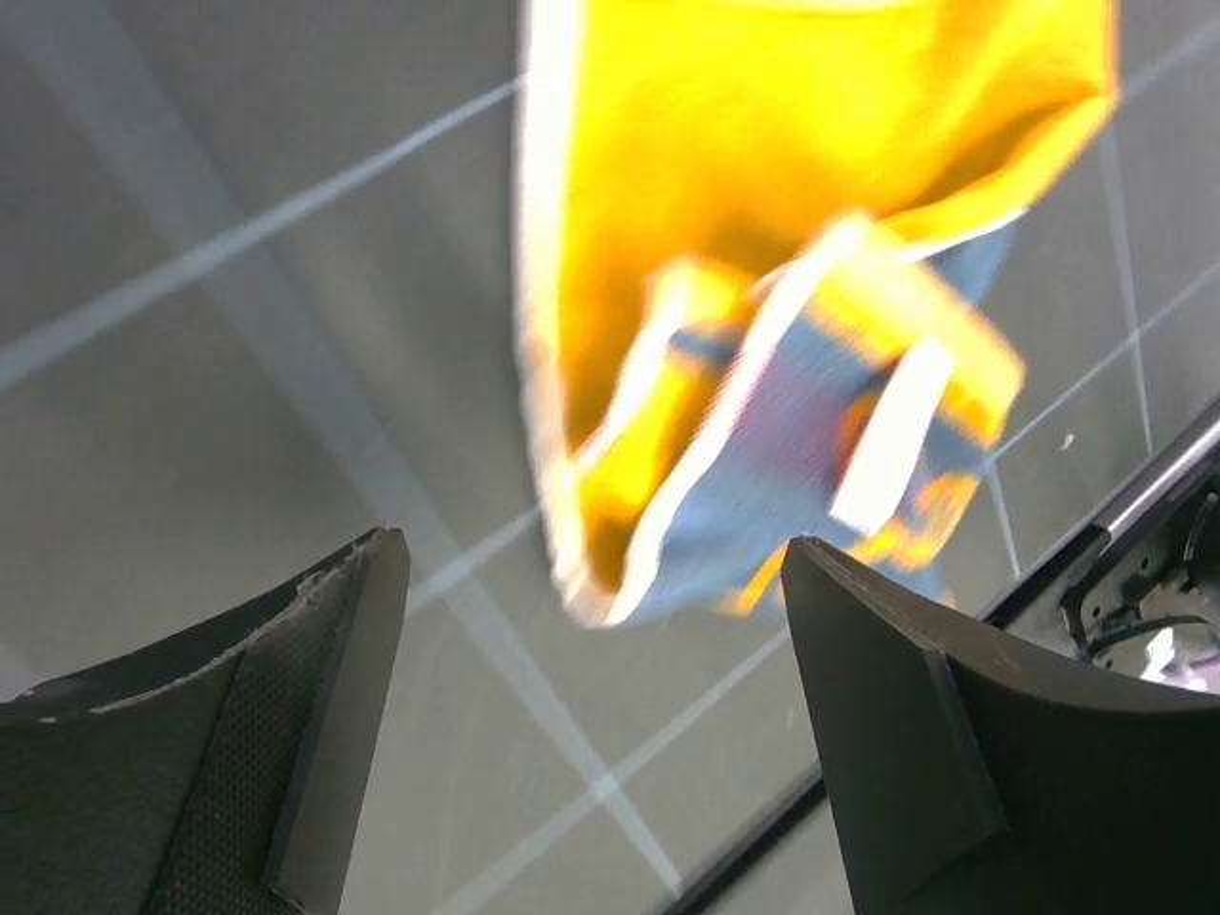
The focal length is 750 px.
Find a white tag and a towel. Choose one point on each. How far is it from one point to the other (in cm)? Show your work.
White tag: at (883, 462), depth ≈ 20.7 cm
Towel: at (721, 315), depth ≈ 19.6 cm
Difference in the image plane ≈ 6.0 cm
Depth difference = 20.7 − 19.6 = 1.1 cm
Total distance = √(difference in the image plane² + depth difference²) = √(6.0² + 1.1²) = 6.1 cm
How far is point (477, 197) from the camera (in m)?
0.203
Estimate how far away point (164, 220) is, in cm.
17.3
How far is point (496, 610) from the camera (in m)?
0.235
